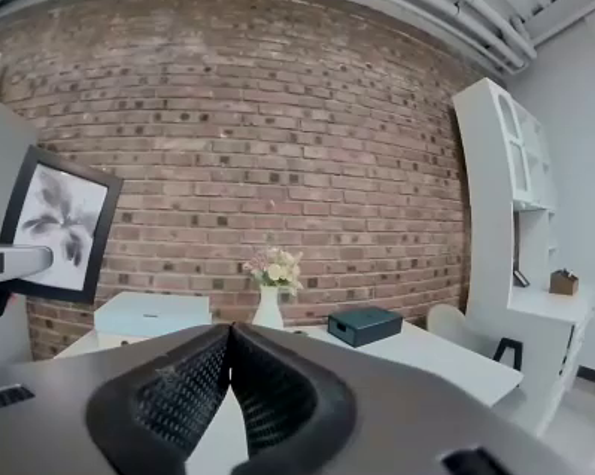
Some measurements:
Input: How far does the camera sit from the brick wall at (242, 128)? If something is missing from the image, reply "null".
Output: About 846 mm
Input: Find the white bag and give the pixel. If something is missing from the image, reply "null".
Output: null
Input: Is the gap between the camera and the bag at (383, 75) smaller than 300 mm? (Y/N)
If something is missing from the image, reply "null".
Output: null
